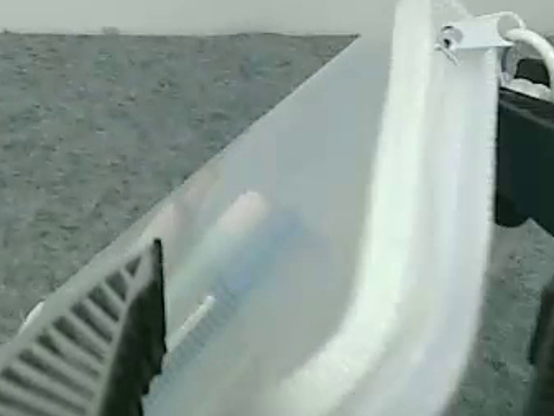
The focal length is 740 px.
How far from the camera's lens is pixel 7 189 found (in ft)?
1.224

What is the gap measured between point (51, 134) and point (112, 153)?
0.119 feet

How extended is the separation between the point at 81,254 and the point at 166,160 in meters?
0.088

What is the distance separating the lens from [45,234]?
0.359 meters

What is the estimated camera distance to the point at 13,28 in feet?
1.533

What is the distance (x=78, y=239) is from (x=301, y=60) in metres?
0.250

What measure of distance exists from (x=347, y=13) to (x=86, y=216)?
295 mm

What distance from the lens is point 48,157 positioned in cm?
40.0

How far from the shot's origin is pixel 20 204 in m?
0.369

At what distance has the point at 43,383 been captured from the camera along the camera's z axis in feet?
0.300

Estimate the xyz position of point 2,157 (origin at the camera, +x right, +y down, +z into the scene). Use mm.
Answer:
(-146, -27, 390)

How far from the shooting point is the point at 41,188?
0.381m

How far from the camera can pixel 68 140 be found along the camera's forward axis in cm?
41.4

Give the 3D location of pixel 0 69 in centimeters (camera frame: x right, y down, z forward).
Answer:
(-16.8, -8.4, 44.2)

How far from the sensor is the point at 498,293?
1.363 ft

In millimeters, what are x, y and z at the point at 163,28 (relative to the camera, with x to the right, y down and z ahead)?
(-80, -126, 514)

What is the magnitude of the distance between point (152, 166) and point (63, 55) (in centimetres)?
11.4

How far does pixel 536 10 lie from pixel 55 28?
0.432 metres
